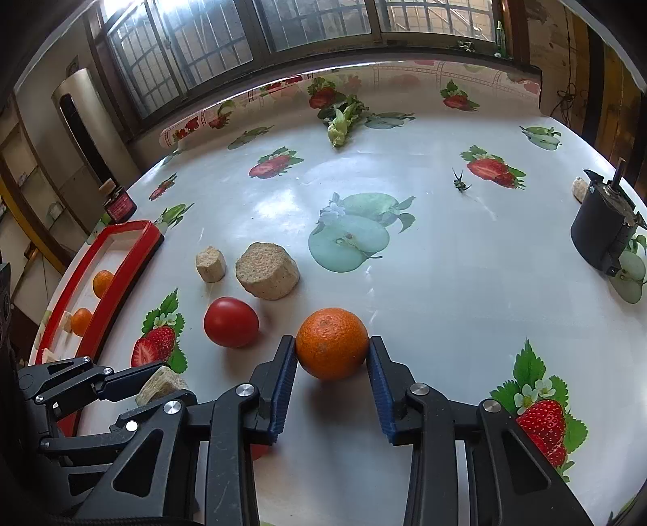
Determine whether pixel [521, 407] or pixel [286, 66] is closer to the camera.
Pixel [521, 407], I think.
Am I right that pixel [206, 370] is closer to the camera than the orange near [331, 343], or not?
No.
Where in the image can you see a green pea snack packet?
The camera can't see the green pea snack packet from here.
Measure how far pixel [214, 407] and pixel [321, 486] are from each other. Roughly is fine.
7 cm
